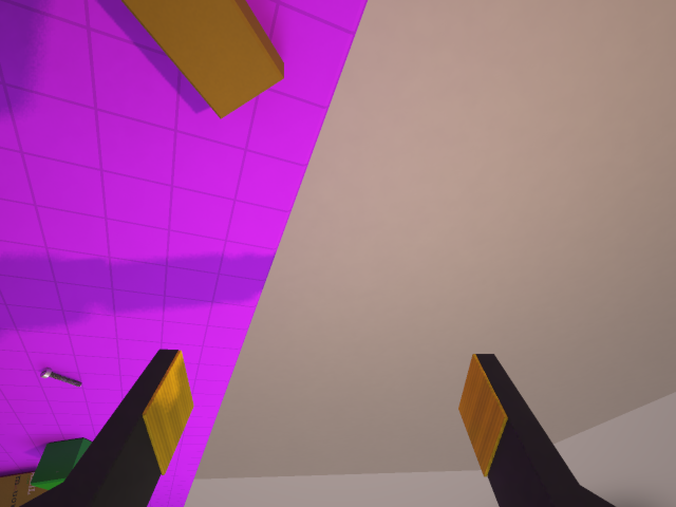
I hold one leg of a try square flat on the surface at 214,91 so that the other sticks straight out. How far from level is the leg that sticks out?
90°

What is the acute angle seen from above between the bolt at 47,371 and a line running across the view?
63°

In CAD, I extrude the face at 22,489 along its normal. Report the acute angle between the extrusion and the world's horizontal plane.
21°

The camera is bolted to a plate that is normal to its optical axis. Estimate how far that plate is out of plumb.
44°

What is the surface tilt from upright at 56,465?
0°

